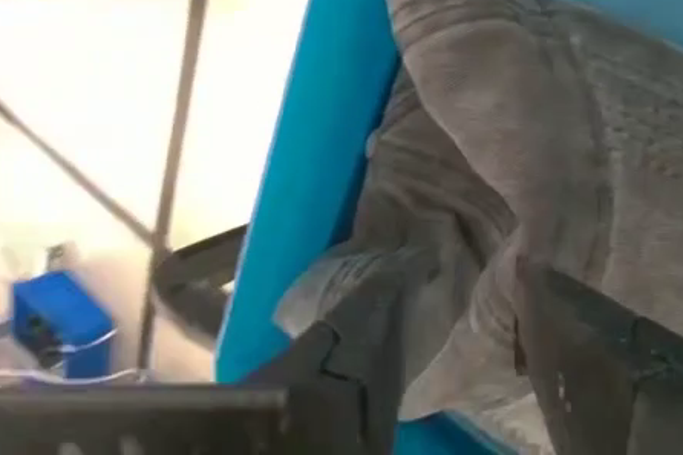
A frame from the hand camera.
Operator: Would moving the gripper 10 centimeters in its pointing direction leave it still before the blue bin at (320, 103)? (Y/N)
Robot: N
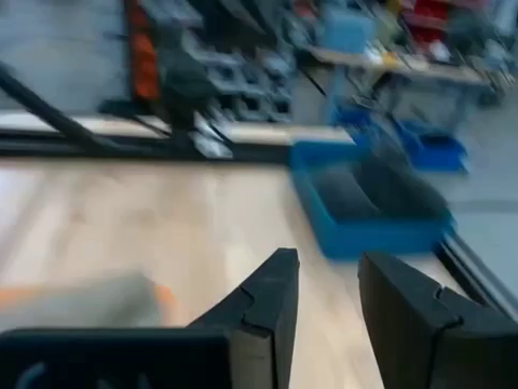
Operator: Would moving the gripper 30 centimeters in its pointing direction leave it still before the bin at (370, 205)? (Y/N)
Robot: Y
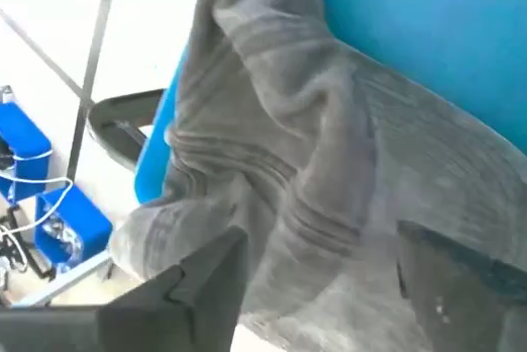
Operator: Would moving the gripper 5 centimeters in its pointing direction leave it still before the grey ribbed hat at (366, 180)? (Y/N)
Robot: N
